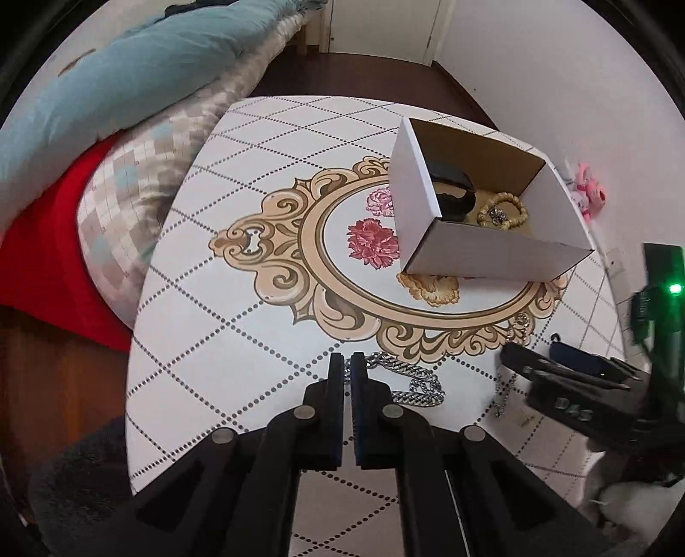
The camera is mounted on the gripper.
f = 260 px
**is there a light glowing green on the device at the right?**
yes, there's a small green light lit up on it.

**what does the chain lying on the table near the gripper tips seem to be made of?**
it looks like it's made of silvery metal links.

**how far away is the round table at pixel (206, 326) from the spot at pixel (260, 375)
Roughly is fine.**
Looks like 5 cm.

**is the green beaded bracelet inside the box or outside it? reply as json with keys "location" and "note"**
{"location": "inside the box", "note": "the beaded bracelet is cream or yellowish, not green"}

